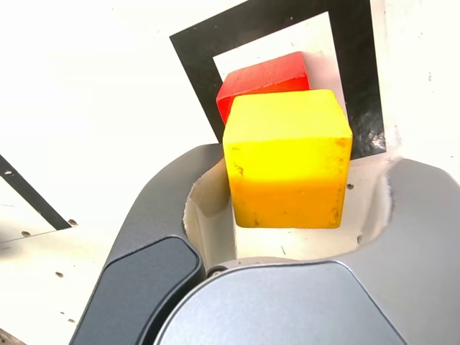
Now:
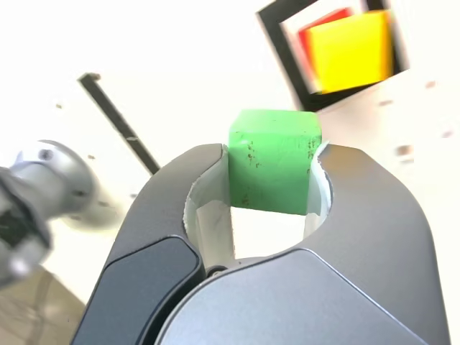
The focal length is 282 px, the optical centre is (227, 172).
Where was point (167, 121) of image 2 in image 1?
[55, 161]
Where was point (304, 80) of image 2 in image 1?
hidden
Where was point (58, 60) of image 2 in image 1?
out of view
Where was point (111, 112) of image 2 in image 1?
out of view
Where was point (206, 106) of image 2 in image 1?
[106, 151]
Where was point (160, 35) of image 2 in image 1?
[24, 44]
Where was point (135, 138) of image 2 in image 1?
[14, 172]
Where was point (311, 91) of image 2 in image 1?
hidden
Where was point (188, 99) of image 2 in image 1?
[80, 139]
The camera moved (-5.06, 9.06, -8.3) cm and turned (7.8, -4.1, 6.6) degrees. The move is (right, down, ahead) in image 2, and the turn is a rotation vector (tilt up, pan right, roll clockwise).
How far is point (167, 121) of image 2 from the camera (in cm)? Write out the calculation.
Match in image 1: (55, 161)
Lens distortion: small
Corrected for the turn = (55, 161) rotated by (-7.8, 4.1, -6.6) degrees = (82, 217)
Parallax in y = 217 - 121 = 96 px
Pixels from centre = 217 - 172 = 45 px
Depth = (focal length * move down - pixels from centre * move ahead) / parallax = (282 * 9.06 - 45 * (-8.3)) / 96 = (2554.92 - (-373.5)) / 96 = 2928.42 / 96 = 30.5 cm
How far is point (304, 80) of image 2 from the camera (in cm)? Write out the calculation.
Match in image 1: hidden, so can't triangulate
Estimated depth ≈ 26.4 cm
